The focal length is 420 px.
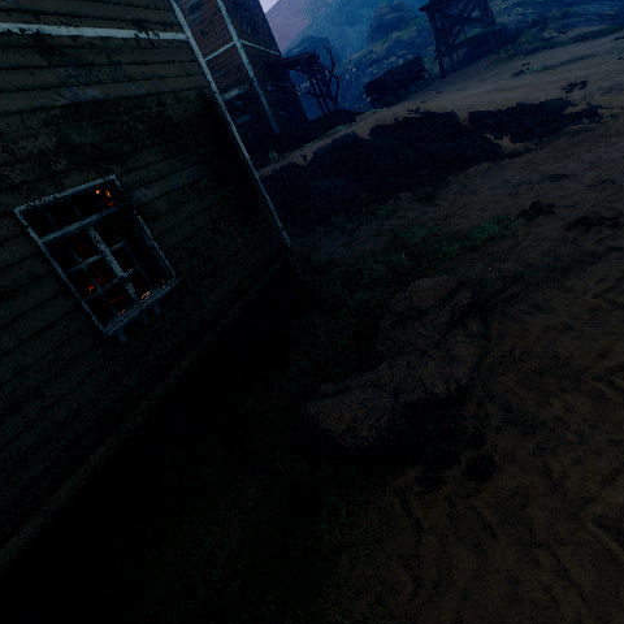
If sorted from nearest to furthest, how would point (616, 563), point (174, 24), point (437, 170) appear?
1. point (616, 563)
2. point (174, 24)
3. point (437, 170)

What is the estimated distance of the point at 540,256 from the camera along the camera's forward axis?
588 centimetres

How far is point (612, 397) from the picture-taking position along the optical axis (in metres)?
3.36

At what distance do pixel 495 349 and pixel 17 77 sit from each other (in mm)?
5844

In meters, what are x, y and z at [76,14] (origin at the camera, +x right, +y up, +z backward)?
(-2.93, 3.69, -5.24)

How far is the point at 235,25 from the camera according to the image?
18218mm

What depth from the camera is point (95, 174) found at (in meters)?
4.96

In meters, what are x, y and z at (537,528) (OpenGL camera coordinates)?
(1.49, -1.42, -2.71)

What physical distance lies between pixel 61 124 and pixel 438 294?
493 cm

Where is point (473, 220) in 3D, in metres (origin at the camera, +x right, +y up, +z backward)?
(3.25, 1.83, -8.37)

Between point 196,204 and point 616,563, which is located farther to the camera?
point 196,204

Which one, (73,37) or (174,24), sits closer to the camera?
(73,37)

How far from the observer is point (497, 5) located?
32.1 metres

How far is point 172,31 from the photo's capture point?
685 centimetres

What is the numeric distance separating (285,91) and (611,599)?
24.8 meters

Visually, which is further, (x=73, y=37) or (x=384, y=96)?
(x=384, y=96)

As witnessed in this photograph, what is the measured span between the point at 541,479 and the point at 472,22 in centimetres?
2466

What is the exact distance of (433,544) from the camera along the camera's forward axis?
9.49ft

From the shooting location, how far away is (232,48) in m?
18.0

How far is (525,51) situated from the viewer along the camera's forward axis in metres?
20.5

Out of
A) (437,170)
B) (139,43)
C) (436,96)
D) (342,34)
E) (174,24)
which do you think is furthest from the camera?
(342,34)

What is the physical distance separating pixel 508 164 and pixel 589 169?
2.85 metres

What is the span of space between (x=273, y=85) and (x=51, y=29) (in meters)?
18.1
